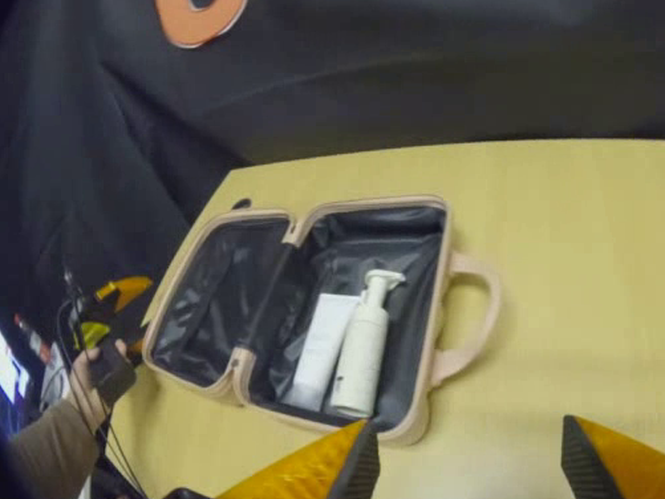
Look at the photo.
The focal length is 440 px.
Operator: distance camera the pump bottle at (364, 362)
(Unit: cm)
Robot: Somewhere near 46.1 centimetres.
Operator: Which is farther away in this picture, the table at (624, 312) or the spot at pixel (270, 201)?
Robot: That's the spot at pixel (270, 201).
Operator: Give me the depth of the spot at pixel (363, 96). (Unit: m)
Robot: Roughly 0.669 metres from the viewpoint.
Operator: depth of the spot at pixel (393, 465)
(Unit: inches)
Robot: Maybe 15.3 inches.
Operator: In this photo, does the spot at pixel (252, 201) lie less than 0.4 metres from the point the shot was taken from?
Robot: no
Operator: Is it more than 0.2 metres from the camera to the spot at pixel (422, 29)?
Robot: yes
